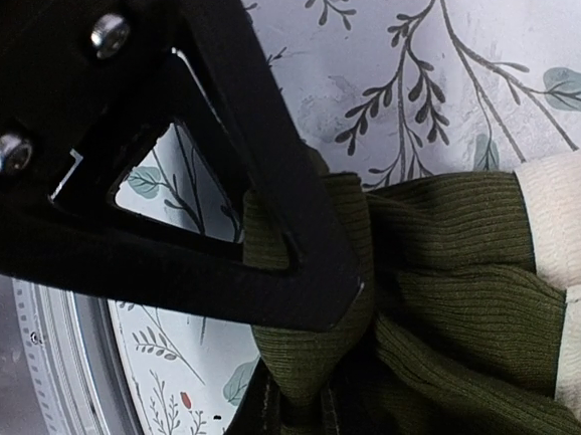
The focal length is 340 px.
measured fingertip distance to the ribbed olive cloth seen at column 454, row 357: 4.4 centimeters.
